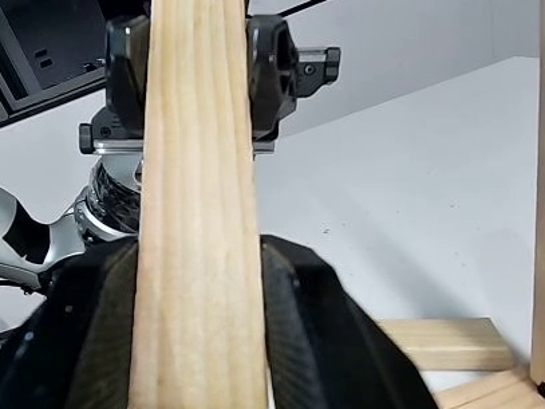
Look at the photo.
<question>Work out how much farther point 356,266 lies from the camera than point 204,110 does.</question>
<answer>Approximately 31.5 centimeters</answer>
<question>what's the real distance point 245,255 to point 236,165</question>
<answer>Approximately 2.5 centimeters</answer>
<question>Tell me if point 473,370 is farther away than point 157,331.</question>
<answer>Yep</answer>
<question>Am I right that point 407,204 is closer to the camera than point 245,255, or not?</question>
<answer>Nope</answer>
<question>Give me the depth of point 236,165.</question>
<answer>Approximately 10.7 centimeters</answer>
